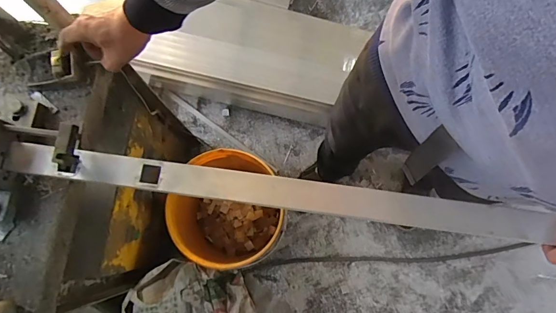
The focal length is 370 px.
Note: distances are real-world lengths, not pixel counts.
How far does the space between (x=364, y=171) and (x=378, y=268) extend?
1.060 ft

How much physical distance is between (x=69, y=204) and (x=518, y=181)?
57.7 centimetres

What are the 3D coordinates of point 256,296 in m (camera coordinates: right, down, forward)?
(-0.067, 0.442, 1.173)

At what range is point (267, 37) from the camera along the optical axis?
118.2 cm

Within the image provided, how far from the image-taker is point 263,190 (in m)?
0.499

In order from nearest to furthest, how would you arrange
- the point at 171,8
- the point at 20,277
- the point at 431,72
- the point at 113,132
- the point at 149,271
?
the point at 431,72
the point at 171,8
the point at 20,277
the point at 113,132
the point at 149,271

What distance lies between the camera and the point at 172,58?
41.85 inches

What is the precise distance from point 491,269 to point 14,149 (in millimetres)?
1316

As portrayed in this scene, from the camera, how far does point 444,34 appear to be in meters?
0.329

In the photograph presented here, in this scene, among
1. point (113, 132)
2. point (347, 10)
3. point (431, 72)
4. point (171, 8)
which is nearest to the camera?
point (431, 72)

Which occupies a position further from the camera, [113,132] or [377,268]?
[377,268]

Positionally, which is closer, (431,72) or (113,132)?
(431,72)

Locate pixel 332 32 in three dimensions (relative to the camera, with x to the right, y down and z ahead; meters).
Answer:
(0.191, -0.436, 1.298)

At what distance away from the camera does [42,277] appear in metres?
0.532

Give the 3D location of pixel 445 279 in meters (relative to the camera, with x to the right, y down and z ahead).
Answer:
(0.547, 0.400, 1.192)

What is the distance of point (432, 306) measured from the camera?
117.8 cm

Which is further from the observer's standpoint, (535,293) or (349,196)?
(535,293)

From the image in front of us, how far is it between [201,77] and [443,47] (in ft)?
2.874

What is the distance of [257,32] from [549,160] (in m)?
1.045

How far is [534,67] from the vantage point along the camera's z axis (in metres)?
0.207

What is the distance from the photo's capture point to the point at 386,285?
3.917 ft

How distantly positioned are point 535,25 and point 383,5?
53.25 inches

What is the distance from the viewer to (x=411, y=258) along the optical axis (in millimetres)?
1205
